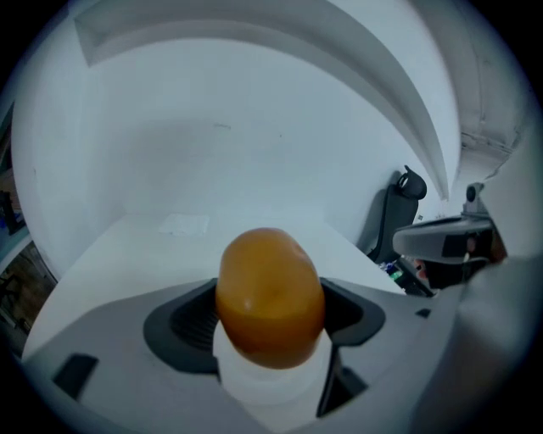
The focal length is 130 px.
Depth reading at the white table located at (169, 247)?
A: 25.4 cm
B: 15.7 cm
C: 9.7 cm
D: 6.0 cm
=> A: 25.4 cm
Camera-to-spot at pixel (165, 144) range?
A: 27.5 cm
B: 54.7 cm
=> A: 27.5 cm
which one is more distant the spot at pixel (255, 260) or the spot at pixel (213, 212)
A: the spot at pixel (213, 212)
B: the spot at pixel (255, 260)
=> A: the spot at pixel (213, 212)
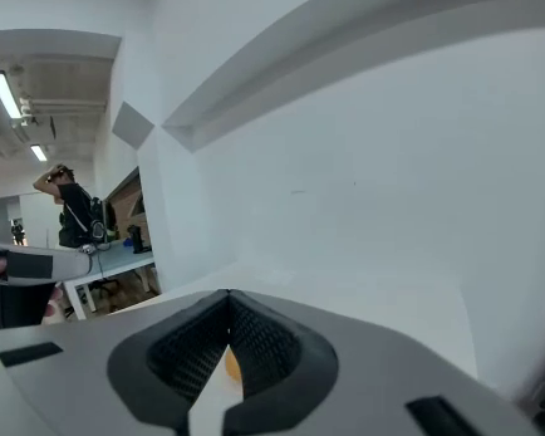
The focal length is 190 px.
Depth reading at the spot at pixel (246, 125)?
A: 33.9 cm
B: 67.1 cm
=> B: 67.1 cm
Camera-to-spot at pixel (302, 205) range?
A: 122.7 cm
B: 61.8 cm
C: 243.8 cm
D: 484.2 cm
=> B: 61.8 cm
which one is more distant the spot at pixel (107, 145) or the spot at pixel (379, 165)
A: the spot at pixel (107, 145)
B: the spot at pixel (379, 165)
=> A: the spot at pixel (107, 145)
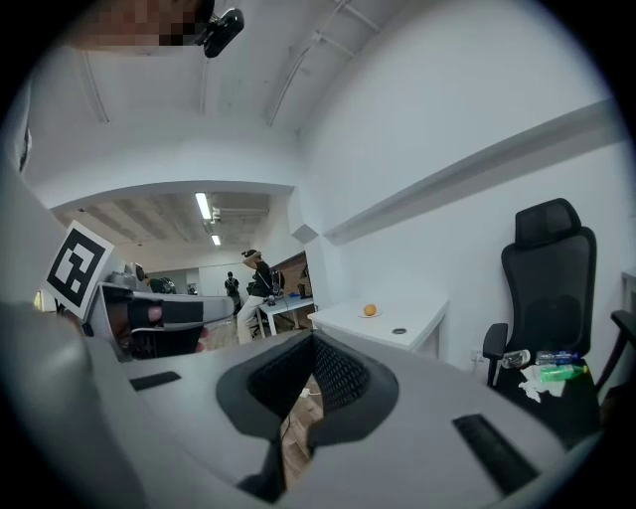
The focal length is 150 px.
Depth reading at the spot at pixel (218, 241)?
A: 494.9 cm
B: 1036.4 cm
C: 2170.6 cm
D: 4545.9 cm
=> A: 494.9 cm
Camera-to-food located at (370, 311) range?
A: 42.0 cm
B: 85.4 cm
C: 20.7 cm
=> B: 85.4 cm
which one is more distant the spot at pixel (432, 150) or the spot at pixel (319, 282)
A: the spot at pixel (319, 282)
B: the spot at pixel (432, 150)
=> A: the spot at pixel (319, 282)
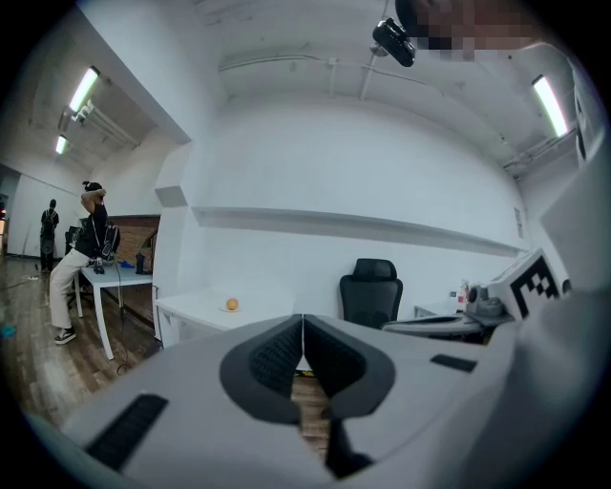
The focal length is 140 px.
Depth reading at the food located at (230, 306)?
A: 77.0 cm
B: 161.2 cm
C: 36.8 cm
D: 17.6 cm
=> A: 77.0 cm
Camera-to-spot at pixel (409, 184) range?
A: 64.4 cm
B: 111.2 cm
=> B: 111.2 cm
